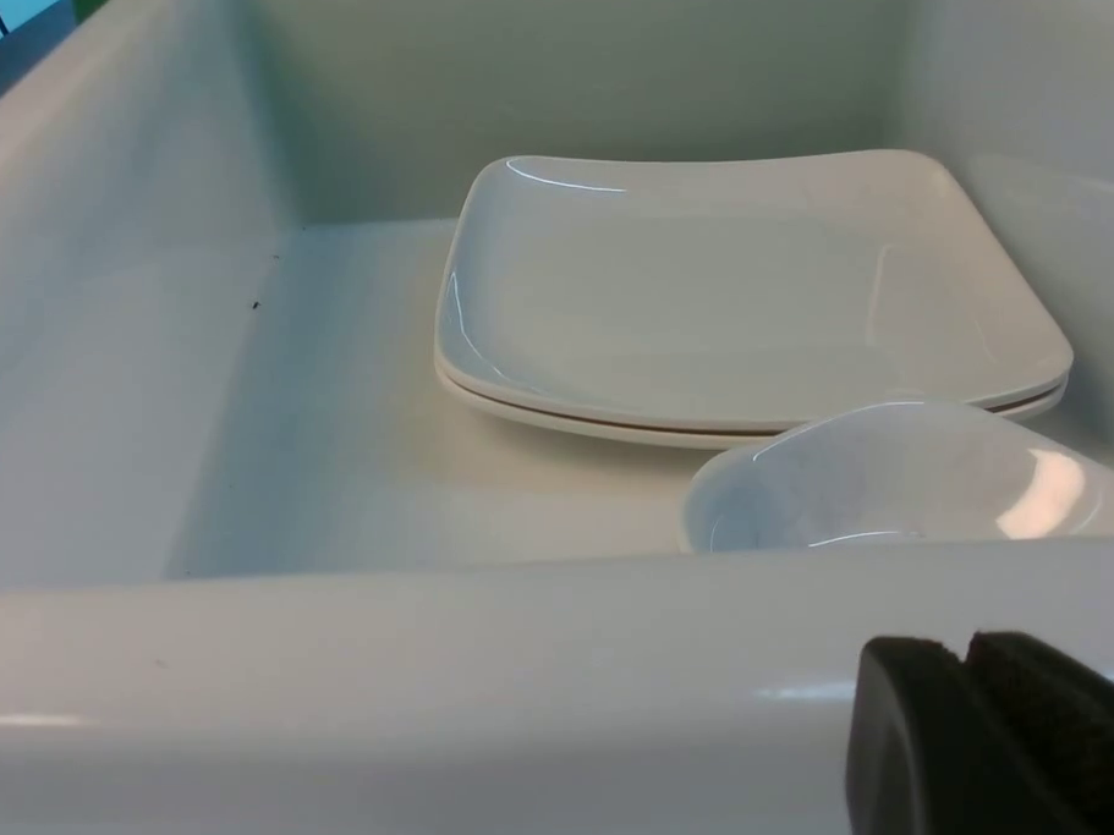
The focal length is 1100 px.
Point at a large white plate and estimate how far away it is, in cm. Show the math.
Location: (755, 296)
Endpoints: (440, 299), (1027, 287)
Size in pixels = √((1027 − 440)² + (299 − 287)²) = 587 px
Actual size ≈ 23.7 cm
Distance from the camera = focal length × actual size ÷ size in pixels = 1100 × 23.7 ÷ 587 = 44.4 cm
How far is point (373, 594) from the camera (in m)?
0.14
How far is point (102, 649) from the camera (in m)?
0.13
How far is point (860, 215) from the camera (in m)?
0.53
